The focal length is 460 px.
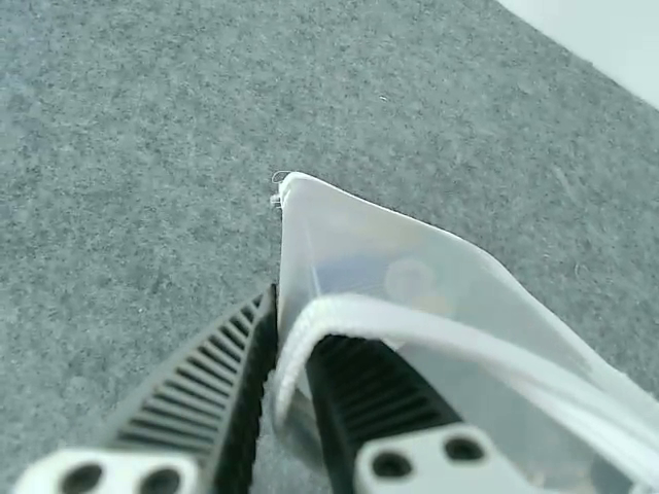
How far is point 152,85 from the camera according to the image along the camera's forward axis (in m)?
0.28

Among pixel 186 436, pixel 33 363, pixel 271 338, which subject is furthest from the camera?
pixel 33 363

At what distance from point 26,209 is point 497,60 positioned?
32.1 centimetres

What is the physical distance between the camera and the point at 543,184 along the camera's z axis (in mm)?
313

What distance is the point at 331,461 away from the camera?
0.09 metres

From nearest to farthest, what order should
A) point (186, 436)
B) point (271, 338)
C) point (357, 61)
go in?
point (186, 436) → point (271, 338) → point (357, 61)

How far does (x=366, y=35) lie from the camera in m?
0.32

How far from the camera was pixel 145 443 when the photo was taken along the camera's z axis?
80mm

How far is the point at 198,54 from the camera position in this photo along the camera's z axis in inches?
11.71

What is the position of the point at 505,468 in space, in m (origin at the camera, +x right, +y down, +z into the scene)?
(0.027, 0.033, 0.071)

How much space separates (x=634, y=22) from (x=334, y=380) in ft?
1.23

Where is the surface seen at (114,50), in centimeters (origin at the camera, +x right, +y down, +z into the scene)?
(-13.2, -12.4, 28.7)

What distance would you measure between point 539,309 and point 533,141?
118 mm

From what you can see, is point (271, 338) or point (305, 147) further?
point (305, 147)

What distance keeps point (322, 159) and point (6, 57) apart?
7.72 inches

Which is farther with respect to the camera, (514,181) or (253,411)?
(514,181)

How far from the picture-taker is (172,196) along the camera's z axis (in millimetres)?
268

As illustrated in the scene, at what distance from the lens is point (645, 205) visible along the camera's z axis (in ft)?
1.05

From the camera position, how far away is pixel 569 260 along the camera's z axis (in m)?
0.30

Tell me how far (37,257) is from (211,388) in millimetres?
202

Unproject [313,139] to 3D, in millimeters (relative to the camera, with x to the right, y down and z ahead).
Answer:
(-10, -71, 293)

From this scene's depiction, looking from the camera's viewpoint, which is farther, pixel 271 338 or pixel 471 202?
pixel 471 202

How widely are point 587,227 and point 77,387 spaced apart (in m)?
0.32
